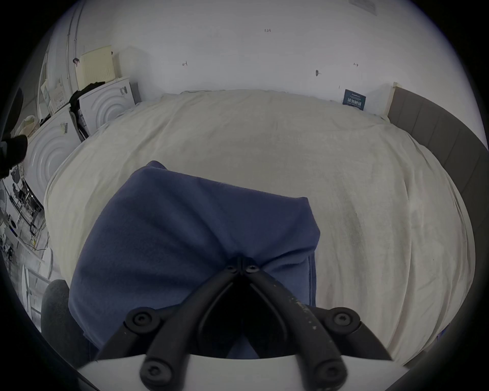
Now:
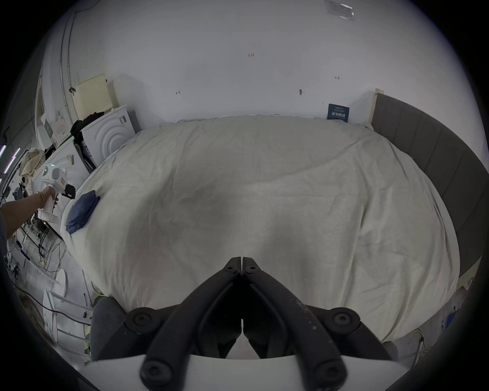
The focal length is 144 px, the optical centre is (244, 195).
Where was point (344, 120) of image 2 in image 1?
[360, 108]
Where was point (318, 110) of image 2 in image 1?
[334, 94]
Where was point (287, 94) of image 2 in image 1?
[302, 73]
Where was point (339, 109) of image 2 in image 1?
[356, 97]
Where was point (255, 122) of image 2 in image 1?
[266, 93]
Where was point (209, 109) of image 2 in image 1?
[216, 82]
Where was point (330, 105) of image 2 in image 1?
[346, 91]
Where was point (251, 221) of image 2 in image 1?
[267, 176]
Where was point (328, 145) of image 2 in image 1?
[351, 120]
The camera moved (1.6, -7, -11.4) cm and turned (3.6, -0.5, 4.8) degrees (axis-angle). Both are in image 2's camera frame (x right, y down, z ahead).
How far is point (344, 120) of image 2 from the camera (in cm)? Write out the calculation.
Match in image 1: (360, 108)
Lens distortion: too large to triangulate
Depth by eye ≈ 85.0 cm
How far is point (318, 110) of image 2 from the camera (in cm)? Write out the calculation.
Match in image 1: (334, 94)
Lens distortion: too large to triangulate
Depth by eye ≈ 86.9 cm
